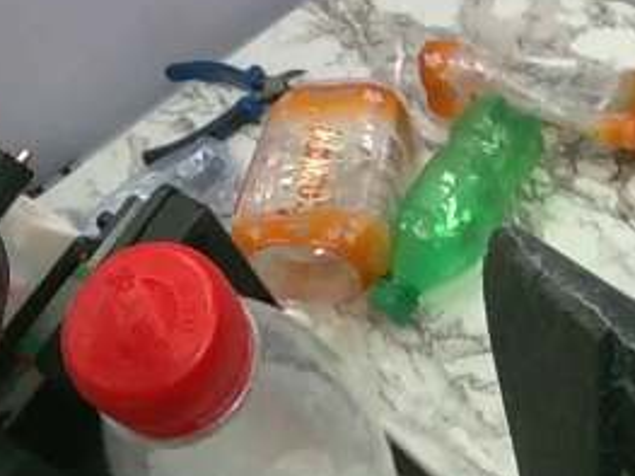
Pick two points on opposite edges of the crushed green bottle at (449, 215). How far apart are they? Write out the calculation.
Actual size: about 15.8 cm
Edge pixels: (384, 314), (519, 111)
Size in pixels = sqrt((519 - 384)^2 + (314 - 111)^2) = 244 px
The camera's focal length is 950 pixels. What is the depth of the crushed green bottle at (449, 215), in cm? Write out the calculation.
Depth = focal length * actual size / size in pixels = 950 * 15.8 / 244 = 61.5 cm
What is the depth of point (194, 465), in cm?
20.7
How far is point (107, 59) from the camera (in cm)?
85.6
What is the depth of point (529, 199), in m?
0.638
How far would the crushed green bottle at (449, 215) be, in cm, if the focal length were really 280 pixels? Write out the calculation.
Depth = focal length * actual size / size in pixels = 280 * 15.8 / 244 = 18.1 cm
